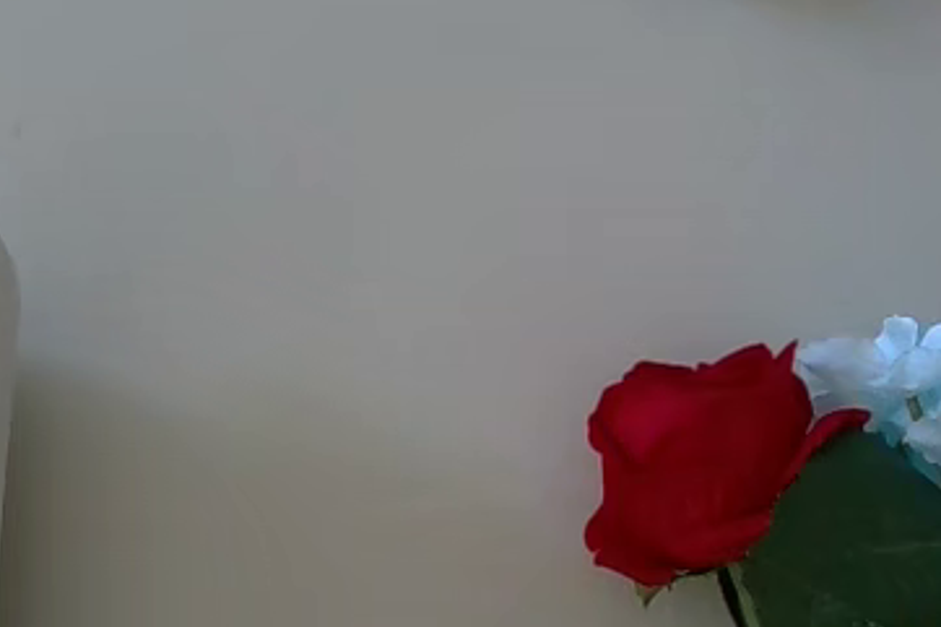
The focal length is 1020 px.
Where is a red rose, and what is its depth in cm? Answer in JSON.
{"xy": [705, 464], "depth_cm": 29.7}
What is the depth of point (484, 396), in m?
0.349
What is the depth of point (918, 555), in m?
0.270
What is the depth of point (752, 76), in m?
0.370
